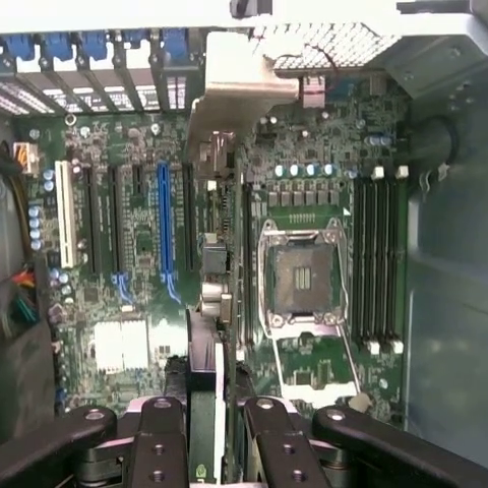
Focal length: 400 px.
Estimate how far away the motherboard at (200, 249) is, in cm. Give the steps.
Real size ≈ 31.5 cm
Edge pixels: (32, 248), (403, 251)
Size in pixels = √((403 - 32)² + (251 - 248)²) = 371 px
Distance from the camera = focal length · real size / size in pixels = 400 · 31.5 / 371 = 34.0 cm
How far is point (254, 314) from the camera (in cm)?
34.7
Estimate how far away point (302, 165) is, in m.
0.333
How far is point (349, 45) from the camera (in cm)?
24.7
